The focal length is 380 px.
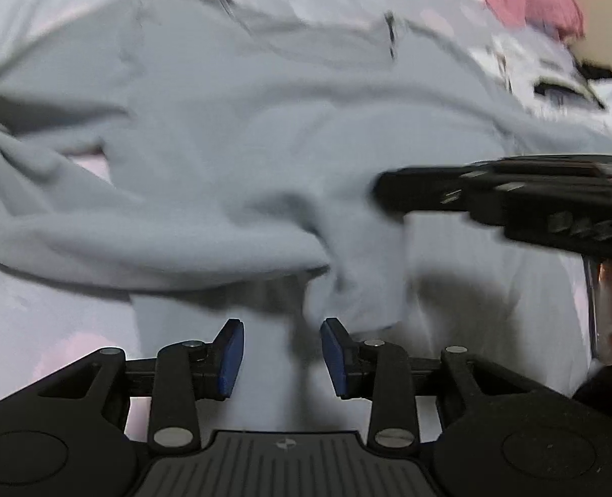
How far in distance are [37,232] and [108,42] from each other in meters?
0.187

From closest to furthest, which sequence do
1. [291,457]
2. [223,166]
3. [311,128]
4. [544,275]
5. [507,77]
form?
[291,457], [223,166], [311,128], [544,275], [507,77]

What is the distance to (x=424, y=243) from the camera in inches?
10.98

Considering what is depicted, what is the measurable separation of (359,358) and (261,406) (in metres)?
0.110

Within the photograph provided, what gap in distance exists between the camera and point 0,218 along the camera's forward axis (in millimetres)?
163

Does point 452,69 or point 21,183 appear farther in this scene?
point 452,69

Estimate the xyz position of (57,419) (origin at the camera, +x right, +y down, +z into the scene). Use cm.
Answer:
(-4.7, 3.3, 5.5)

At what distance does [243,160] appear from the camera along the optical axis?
0.797ft

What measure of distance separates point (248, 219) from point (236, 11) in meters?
0.251

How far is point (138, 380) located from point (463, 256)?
0.268 m

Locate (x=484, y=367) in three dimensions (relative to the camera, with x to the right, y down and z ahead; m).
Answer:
(0.046, 0.031, 0.085)

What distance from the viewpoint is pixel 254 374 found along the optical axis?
0.194 m

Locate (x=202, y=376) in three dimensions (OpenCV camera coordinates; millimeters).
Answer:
(-26, 33, 89)

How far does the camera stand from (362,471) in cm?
5.3

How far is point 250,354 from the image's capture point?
0.647 feet

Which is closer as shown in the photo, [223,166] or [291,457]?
[291,457]

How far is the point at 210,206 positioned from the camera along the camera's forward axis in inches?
7.99

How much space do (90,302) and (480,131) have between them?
396mm

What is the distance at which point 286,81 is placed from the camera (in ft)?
0.949

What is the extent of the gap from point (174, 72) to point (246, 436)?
0.267 metres

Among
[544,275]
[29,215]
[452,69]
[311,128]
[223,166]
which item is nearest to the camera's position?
[29,215]

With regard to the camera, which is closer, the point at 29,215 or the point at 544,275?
the point at 29,215

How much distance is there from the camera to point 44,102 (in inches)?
7.35
